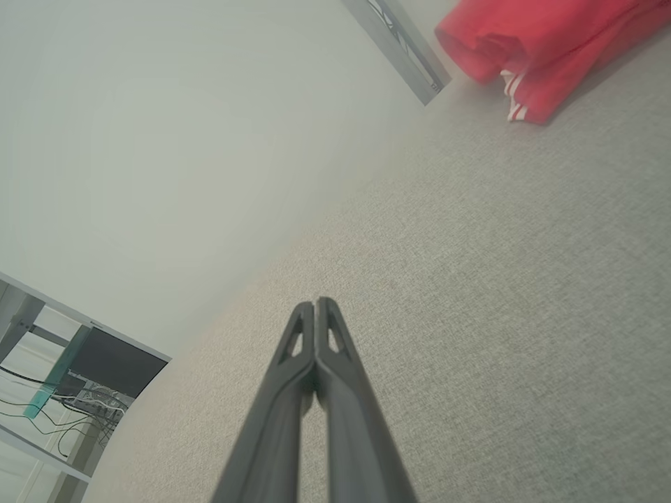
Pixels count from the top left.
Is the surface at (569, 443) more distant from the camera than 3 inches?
Yes.
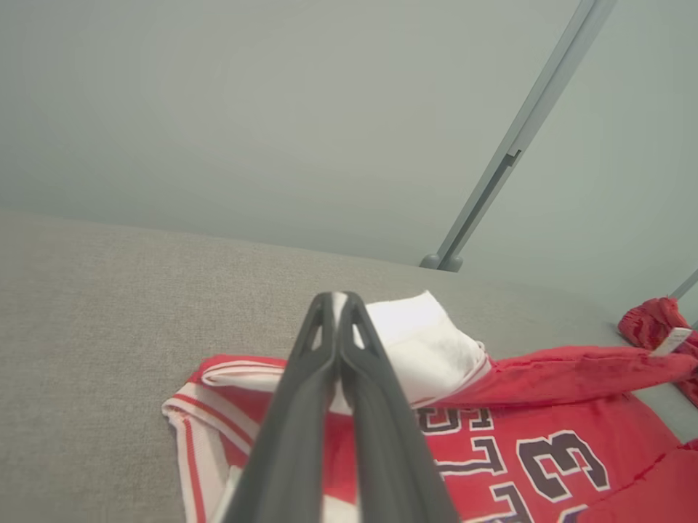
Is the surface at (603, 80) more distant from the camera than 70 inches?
No.
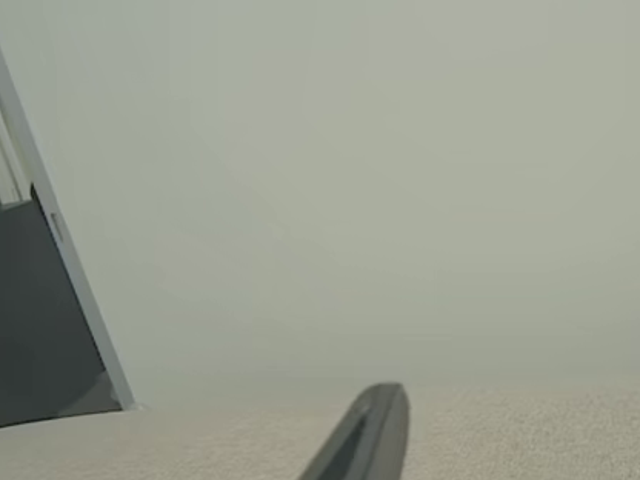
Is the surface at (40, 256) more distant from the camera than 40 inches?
Yes.
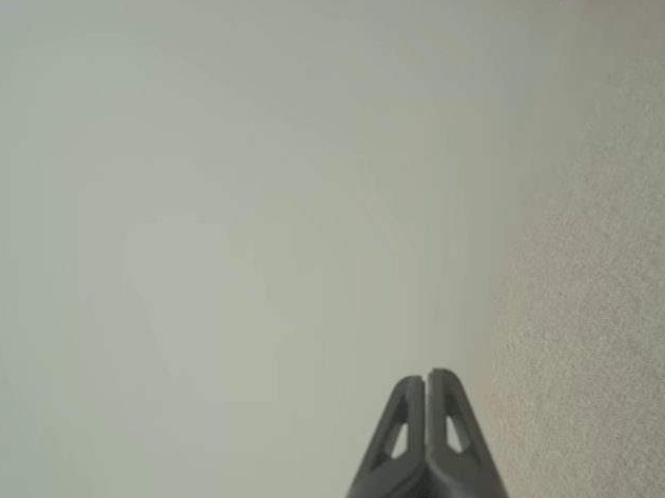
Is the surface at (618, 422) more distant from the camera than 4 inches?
Yes.
